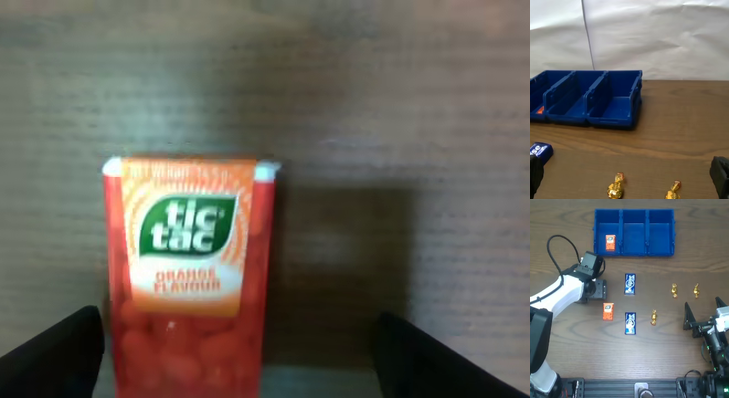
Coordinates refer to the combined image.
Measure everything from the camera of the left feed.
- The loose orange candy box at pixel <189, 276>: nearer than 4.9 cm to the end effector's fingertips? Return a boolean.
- true
